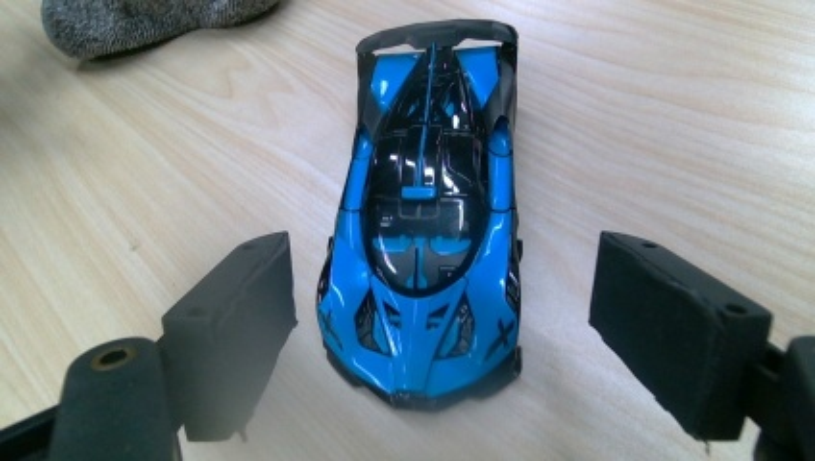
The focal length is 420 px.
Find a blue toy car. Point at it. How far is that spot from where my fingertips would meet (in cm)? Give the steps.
Where the fingertips would meet: pixel (440, 254), depth ≈ 11.2 cm
Blue toy car: pixel (419, 285), depth ≈ 13.6 cm
Forward = object depth − fingertip depth = 13.6 − 11.2 = 2.4 cm
Right of the fingertips ≈ -0.5 cm
Down from the fingertips ≈ 1.1 cm
Total distance = √(forward² + right² + down²) = √(2.4² + (-0.5)² + 1.1²) = 2.7 cm
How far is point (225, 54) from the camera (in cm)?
25.0
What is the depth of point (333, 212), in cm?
18.3
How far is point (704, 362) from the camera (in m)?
0.066
